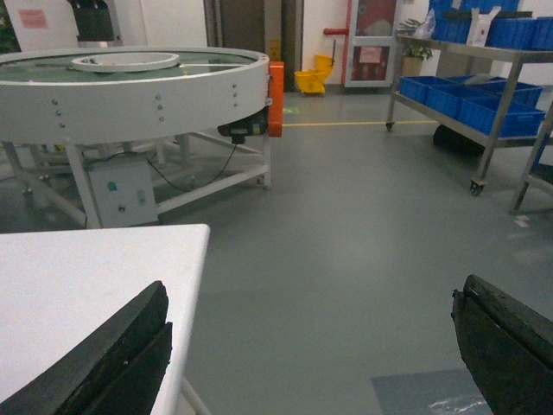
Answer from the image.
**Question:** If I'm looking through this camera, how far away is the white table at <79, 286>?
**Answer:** 47.0 cm

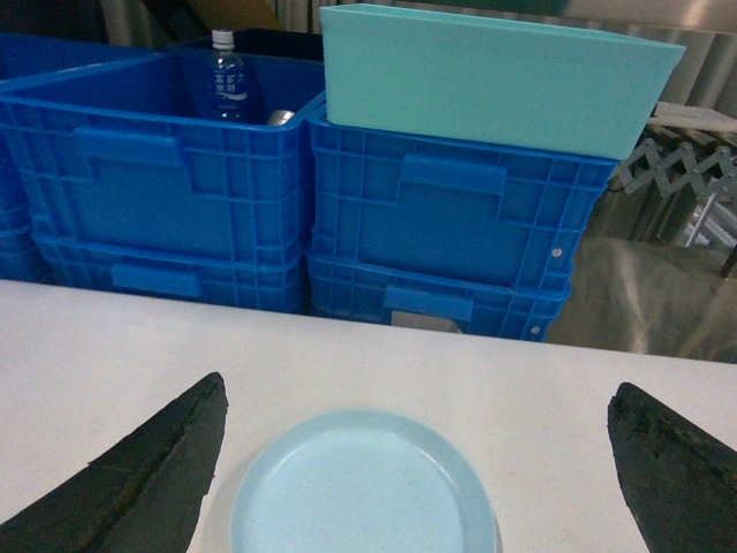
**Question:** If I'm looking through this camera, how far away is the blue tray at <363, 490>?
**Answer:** 35.6 cm

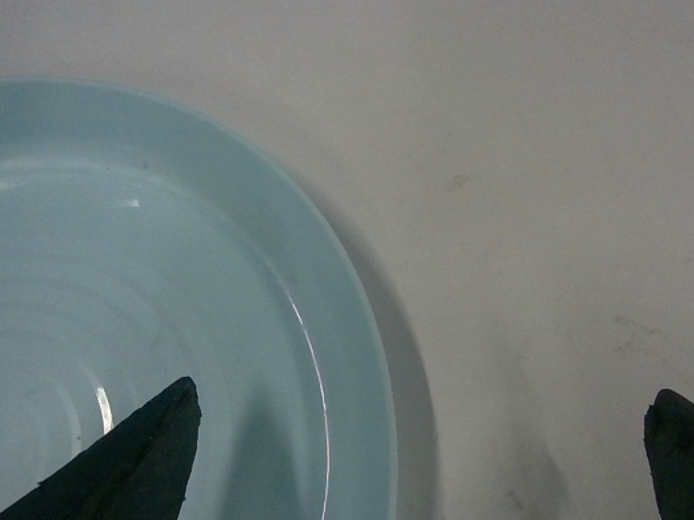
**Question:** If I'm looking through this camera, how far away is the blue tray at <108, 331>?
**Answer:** 13.0 cm

